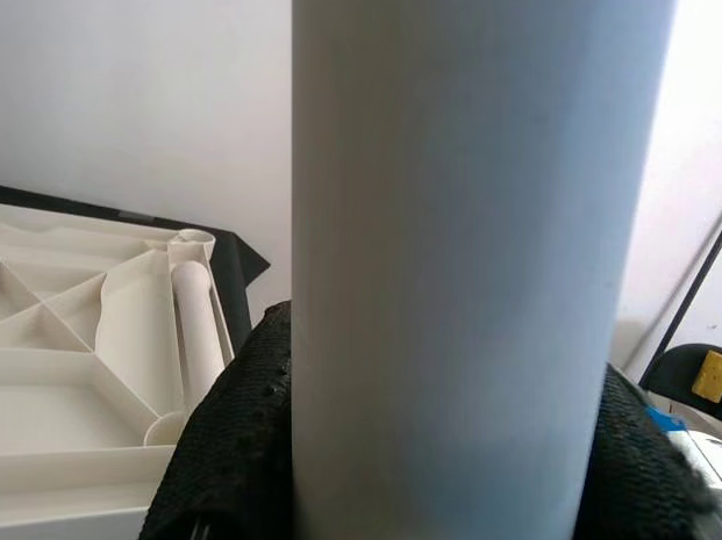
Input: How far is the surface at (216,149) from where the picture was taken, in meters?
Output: 0.775 meters
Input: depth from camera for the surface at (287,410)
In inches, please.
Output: 2.5 inches
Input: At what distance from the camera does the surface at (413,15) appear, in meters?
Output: 0.047 meters
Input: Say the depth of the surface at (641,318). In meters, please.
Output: 1.008 meters
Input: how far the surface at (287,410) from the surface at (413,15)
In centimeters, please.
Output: 4.9 centimeters
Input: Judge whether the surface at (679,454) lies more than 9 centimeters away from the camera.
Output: No
